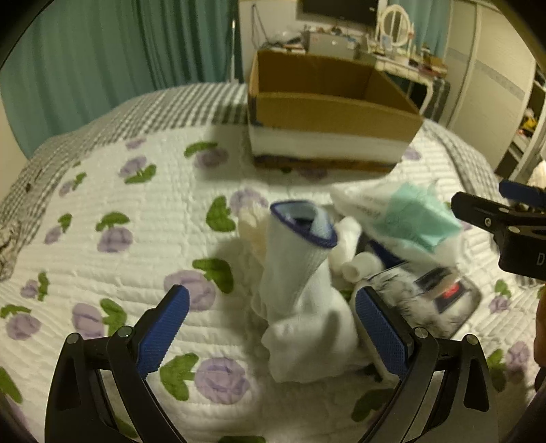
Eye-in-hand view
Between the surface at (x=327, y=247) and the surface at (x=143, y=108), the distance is 495 millimeters.
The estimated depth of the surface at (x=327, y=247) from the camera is 97 millimeters.
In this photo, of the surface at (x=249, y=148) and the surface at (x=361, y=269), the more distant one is the surface at (x=249, y=148).
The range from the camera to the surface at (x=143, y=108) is 354 millimeters.
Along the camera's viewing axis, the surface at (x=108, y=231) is 195 millimeters out.
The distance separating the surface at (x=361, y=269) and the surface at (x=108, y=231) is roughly 273 millimeters.
